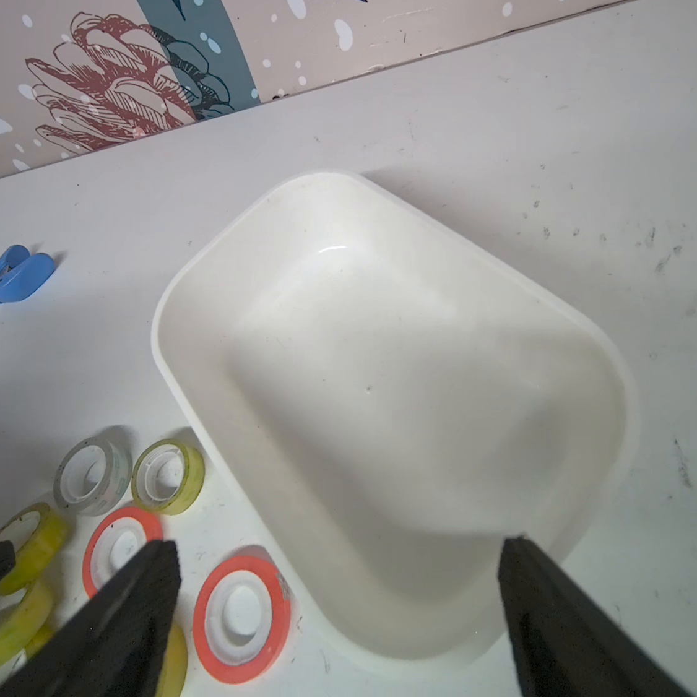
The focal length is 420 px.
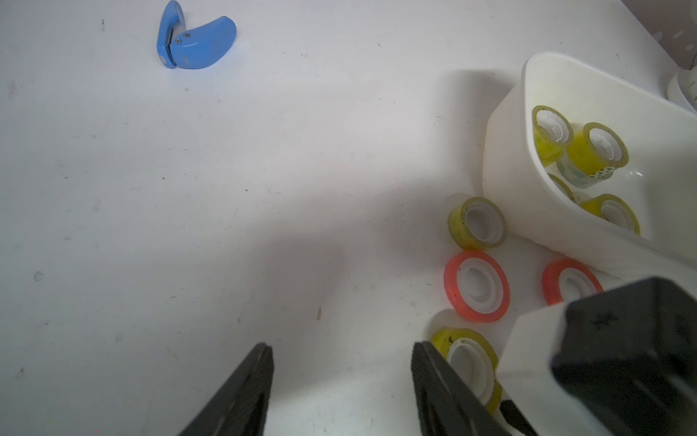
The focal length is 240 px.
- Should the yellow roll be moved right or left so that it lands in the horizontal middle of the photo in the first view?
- Right.
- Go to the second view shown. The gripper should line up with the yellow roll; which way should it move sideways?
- Right.
